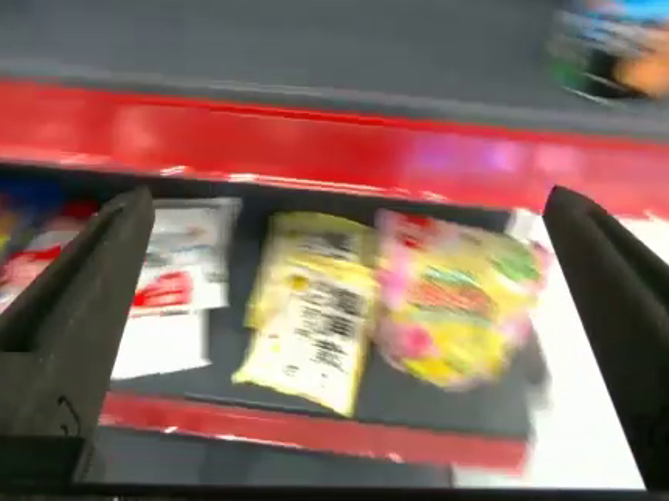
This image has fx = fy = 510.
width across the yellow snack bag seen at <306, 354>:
124 mm
